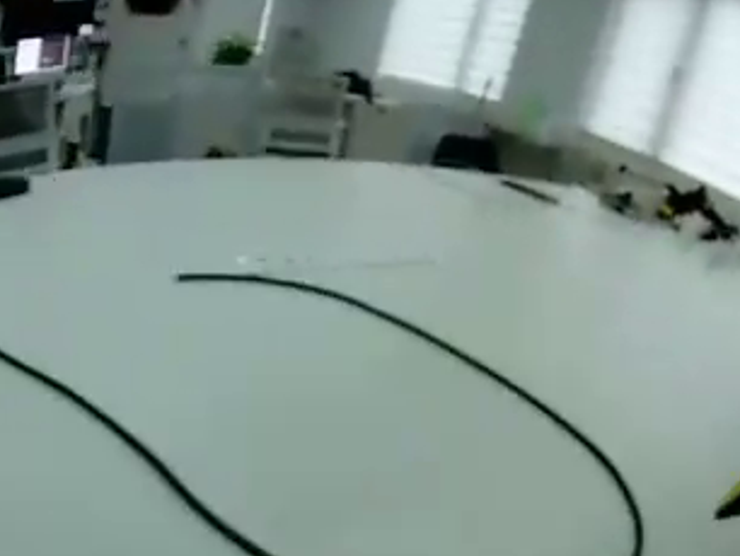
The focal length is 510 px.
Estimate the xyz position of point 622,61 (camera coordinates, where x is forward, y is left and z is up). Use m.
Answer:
(2.464, -1.327, 1.303)

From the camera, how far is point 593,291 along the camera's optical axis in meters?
0.75

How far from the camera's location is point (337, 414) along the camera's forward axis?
376 millimetres

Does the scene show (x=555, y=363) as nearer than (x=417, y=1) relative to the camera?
Yes

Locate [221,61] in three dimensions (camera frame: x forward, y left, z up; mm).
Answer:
(3310, 1072, 1568)

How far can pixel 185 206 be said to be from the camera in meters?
0.78

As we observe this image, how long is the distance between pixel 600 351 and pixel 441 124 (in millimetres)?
1456

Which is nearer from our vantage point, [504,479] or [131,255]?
[504,479]

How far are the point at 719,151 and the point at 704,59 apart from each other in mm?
513

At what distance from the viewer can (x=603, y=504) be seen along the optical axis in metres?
0.32

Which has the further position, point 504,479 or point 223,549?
point 504,479

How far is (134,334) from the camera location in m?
0.43

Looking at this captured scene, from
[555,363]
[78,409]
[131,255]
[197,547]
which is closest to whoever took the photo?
[197,547]

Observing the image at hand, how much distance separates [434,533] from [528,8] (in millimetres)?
3470

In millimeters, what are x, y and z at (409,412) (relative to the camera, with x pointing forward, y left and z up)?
(392, -31, -105)

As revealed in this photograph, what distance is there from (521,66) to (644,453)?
3.18 meters

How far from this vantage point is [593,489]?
0.34 metres

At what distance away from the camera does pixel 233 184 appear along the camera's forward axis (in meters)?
0.93

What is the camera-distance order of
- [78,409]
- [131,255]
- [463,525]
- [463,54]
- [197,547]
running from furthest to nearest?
[463,54]
[131,255]
[78,409]
[463,525]
[197,547]

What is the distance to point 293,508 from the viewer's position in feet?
0.94

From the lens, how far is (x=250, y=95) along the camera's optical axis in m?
1.43

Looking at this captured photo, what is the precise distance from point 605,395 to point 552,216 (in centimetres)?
81.1

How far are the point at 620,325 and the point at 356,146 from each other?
288.7 cm
